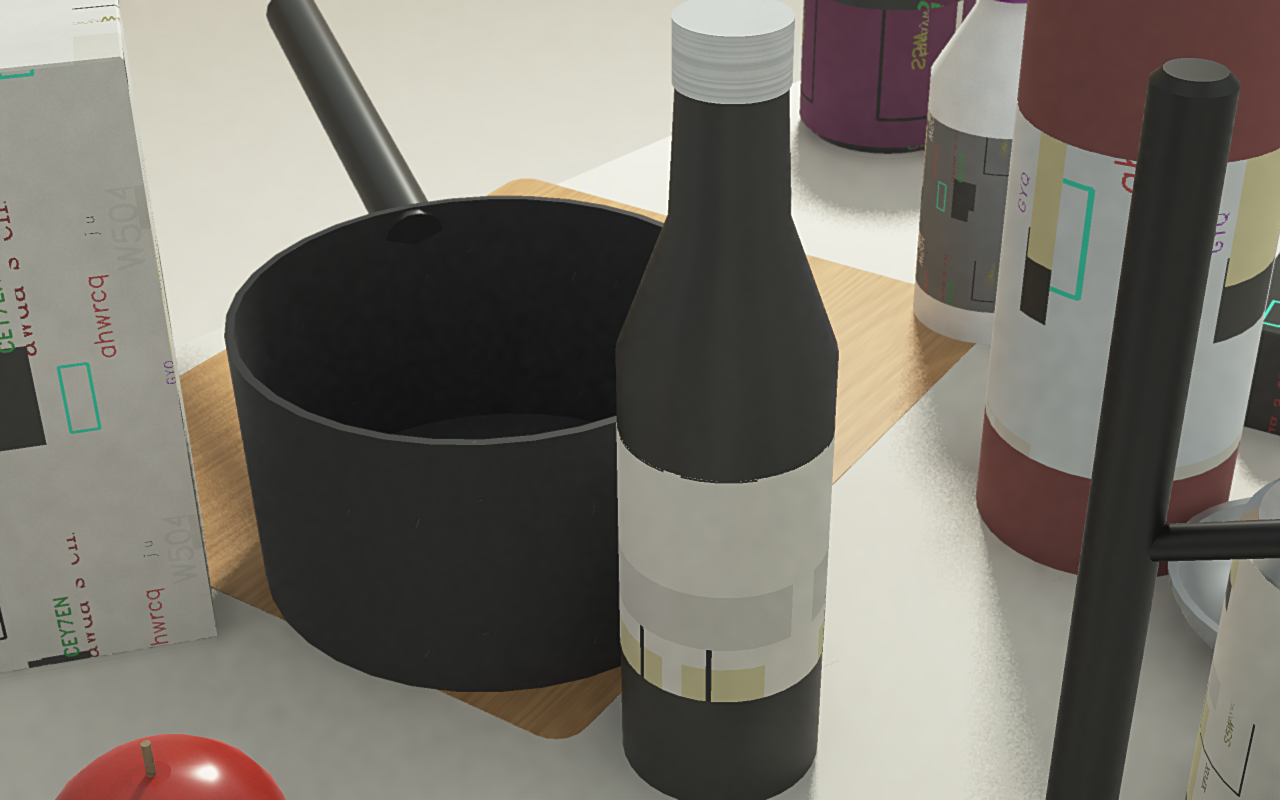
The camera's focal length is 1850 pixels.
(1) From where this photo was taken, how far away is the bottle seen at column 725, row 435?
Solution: roughly 47.5cm
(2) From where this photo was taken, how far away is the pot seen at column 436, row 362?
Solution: roughly 70.5cm
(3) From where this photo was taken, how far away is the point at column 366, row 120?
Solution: roughly 71.4cm
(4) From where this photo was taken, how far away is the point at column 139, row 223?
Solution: roughly 53.1cm
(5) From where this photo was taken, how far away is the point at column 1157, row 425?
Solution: roughly 32.9cm
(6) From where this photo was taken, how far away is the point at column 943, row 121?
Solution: roughly 73.8cm
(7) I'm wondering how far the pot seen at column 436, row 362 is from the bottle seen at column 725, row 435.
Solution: roughly 25.2cm
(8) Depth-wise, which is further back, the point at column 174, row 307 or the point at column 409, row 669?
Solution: the point at column 174, row 307
